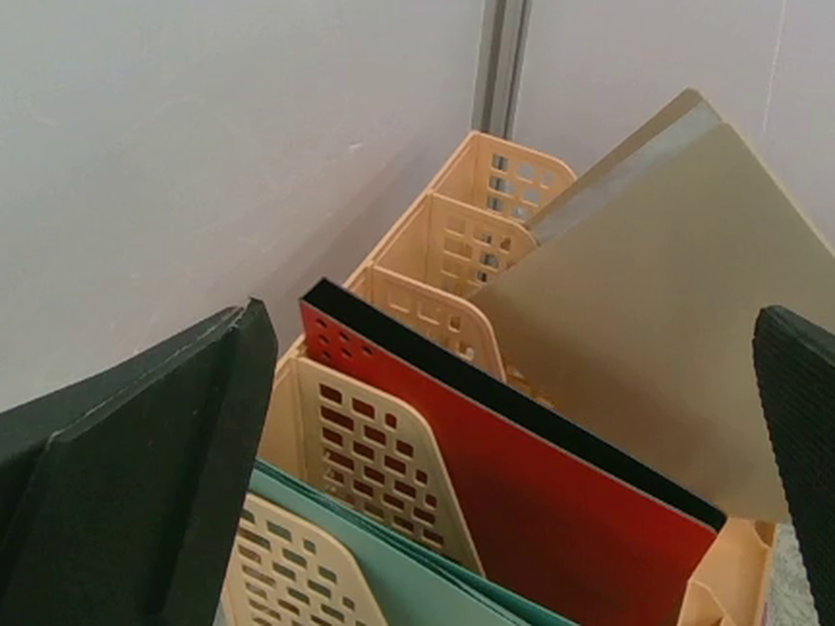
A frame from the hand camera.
Consider two statements: the large beige folder at [623, 308] is to the right of the green folder at [459, 617], and the large beige folder at [623, 308] is to the left of the green folder at [459, 617]. Which statement holds, the first claim or the second claim?

the first claim

Which of the two gets the larger horizontal pixel coordinate, the red folder at [594, 547] or the green folder at [459, 617]?

the red folder

Which side edge of the image, right or left, would the large beige folder at [623, 308] reach first if pushed sideways along the shortest route out?

right

